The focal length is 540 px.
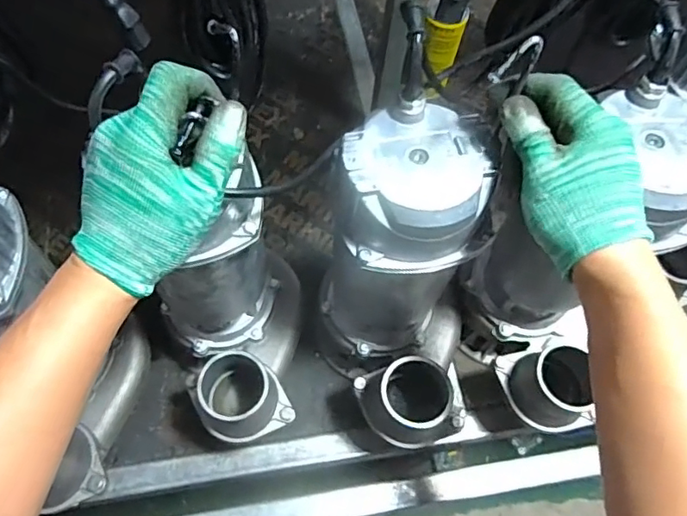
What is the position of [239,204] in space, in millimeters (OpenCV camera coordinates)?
(-83, -42, 426)

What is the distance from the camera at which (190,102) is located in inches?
12.43

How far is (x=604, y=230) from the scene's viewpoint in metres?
0.344

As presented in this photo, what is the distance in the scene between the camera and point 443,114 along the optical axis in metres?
0.429

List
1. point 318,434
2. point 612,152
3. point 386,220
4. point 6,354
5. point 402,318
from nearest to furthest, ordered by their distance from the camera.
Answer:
1. point 6,354
2. point 612,152
3. point 386,220
4. point 402,318
5. point 318,434

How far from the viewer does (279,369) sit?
645mm

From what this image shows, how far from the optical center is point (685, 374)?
32.7 cm

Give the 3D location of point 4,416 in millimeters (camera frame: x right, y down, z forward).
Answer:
(-179, 83, 278)

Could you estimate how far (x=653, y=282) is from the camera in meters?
0.341

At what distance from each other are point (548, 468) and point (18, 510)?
61.8 centimetres

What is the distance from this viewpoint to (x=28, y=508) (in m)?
0.289

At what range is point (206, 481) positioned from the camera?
2.159 ft

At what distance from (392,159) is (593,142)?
135 mm

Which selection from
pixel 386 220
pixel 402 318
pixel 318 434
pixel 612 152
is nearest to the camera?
pixel 612 152

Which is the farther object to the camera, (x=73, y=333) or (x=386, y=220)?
(x=386, y=220)

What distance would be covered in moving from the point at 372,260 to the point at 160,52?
0.260m

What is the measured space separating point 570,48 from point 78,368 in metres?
0.549

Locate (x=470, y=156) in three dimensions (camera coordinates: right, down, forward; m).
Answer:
(0.094, -0.076, 0.413)

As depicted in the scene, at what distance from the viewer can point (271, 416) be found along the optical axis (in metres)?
0.590

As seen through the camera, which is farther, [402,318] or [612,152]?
[402,318]

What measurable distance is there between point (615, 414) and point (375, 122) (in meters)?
0.261

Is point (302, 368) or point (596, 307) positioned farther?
point (302, 368)

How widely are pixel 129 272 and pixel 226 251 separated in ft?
0.403
